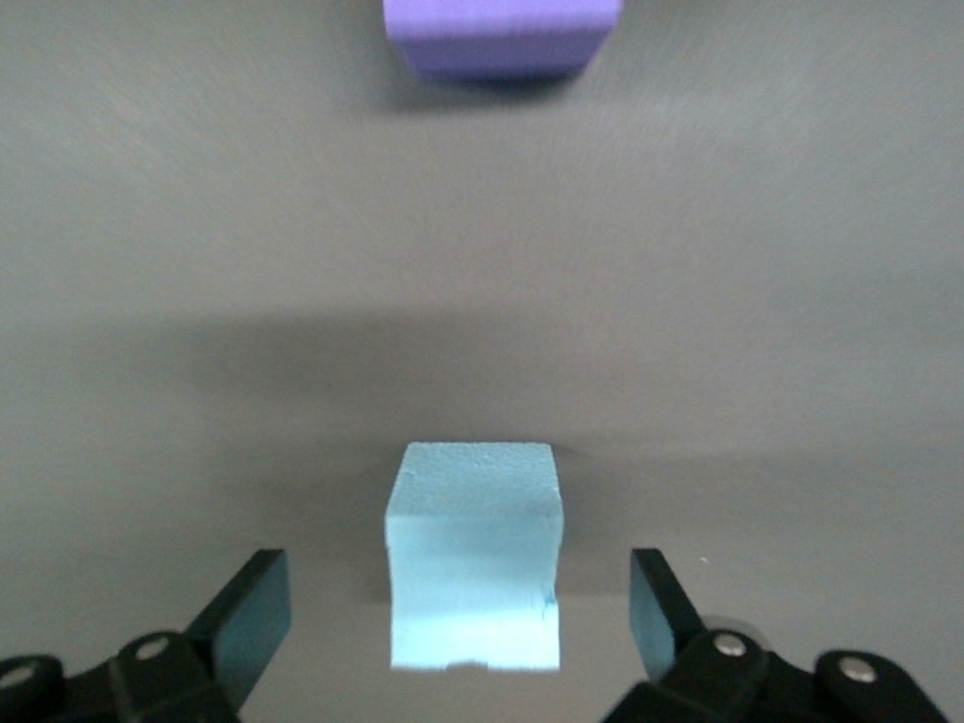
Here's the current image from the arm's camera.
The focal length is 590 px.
Query: Quick check: width of the blue block?
Result: around 5.3 cm
Query: The blue block: how long?
Result: around 7.8 cm
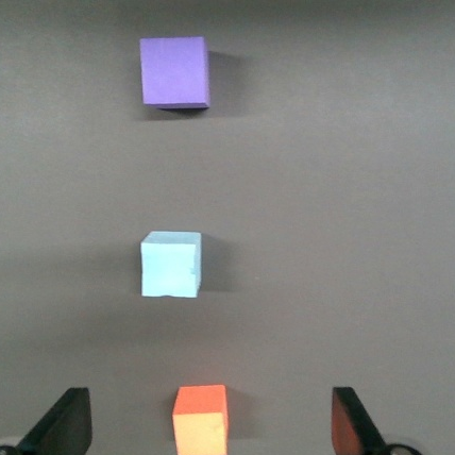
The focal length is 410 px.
Query: Quick check: width of the violet-purple foam cube at x=173, y=71?
Result: around 6.4 cm
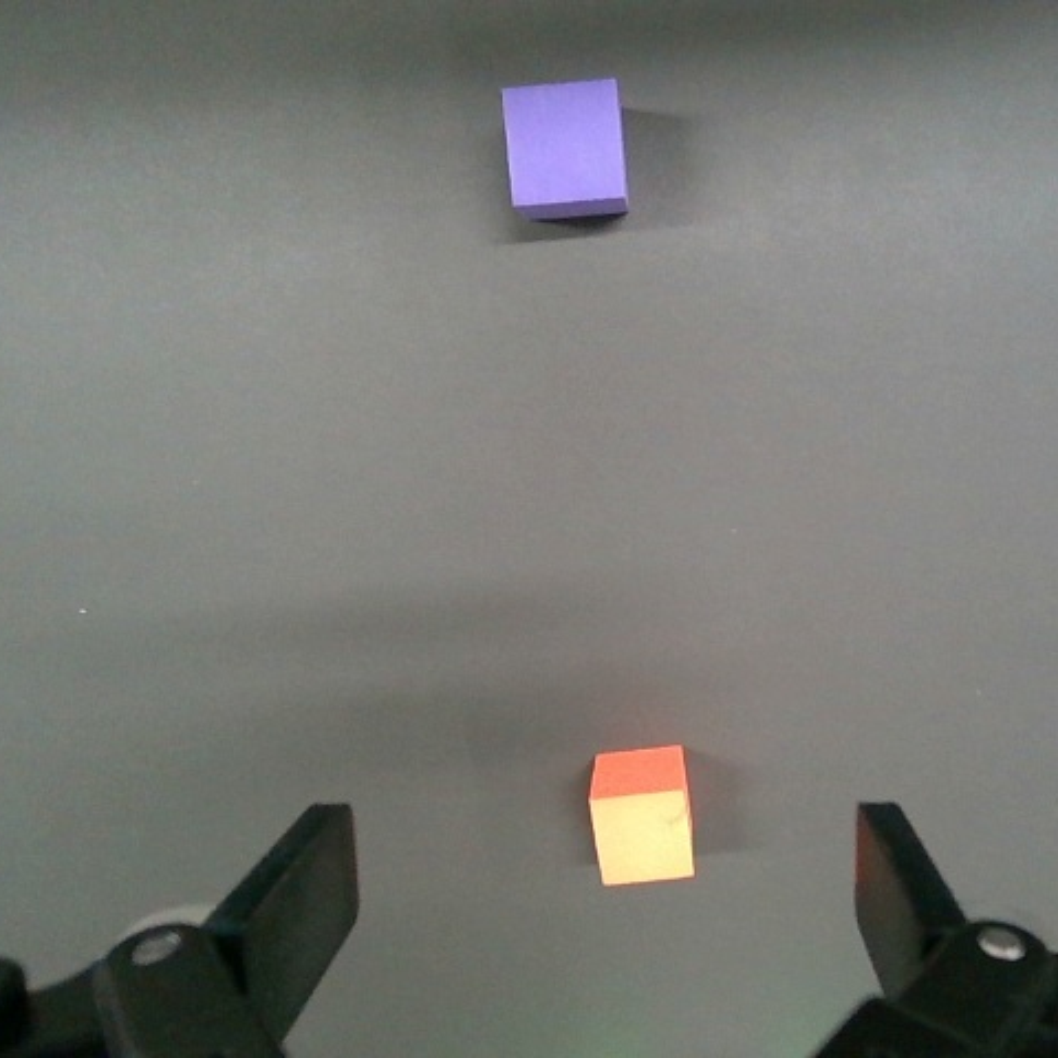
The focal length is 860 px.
Query: Quick check: width of the orange block at x=644, y=812?
Result: around 6.2 cm
